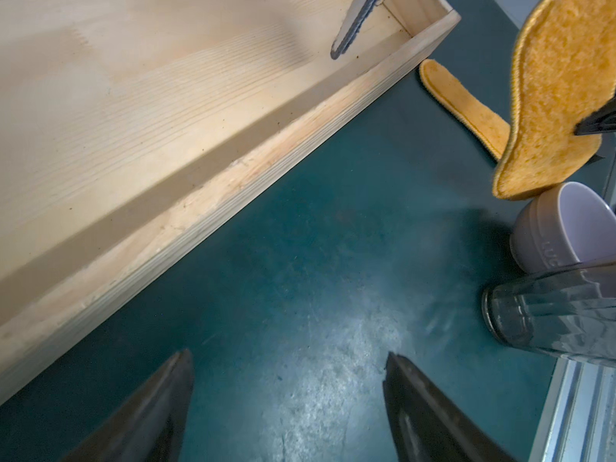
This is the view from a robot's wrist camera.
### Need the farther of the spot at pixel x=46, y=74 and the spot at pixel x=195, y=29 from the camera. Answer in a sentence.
Between the spot at pixel x=46, y=74 and the spot at pixel x=195, y=29, the more distant from the lens is the spot at pixel x=195, y=29.

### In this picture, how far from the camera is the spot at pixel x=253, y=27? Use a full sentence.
The distance from the camera to the spot at pixel x=253, y=27 comes out to 256 millimeters.

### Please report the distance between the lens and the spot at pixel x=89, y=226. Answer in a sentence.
The scene depth at the spot at pixel x=89, y=226 is 154 millimeters.

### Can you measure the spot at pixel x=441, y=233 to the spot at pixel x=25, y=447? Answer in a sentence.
The actual distance between the spot at pixel x=441, y=233 and the spot at pixel x=25, y=447 is close to 337 millimeters.

